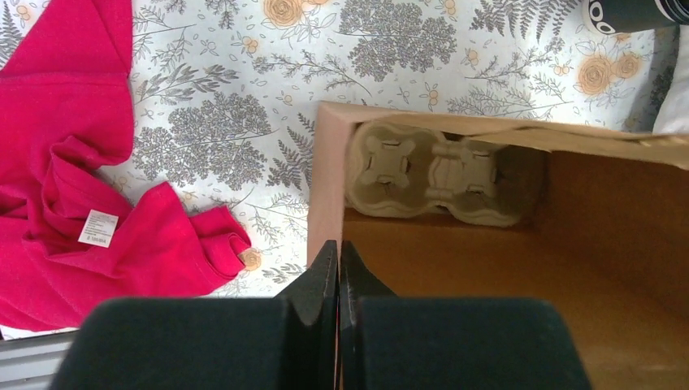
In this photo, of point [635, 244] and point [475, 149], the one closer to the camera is point [635, 244].
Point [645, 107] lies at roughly 42 cm from the camera.
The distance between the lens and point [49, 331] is 41 cm.
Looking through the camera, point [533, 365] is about 3 cm away.
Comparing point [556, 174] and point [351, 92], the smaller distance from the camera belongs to point [556, 174].
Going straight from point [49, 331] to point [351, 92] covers 46 cm.
